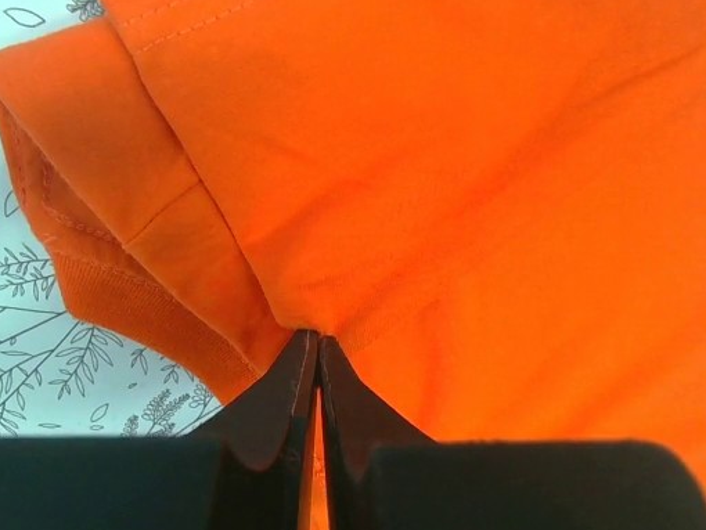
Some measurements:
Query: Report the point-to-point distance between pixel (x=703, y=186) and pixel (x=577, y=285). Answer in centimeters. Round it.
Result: About 5cm
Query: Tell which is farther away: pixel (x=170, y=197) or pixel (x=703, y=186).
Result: Pixel (x=703, y=186)
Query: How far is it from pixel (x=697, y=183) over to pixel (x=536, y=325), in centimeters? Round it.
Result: About 7cm
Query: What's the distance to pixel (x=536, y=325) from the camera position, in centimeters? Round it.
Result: About 18cm
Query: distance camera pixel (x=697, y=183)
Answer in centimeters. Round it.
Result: About 18cm
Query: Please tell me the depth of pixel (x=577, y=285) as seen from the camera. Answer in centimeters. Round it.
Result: About 18cm
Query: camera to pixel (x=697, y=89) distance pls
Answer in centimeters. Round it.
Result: About 17cm
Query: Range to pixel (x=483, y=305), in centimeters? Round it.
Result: About 18cm
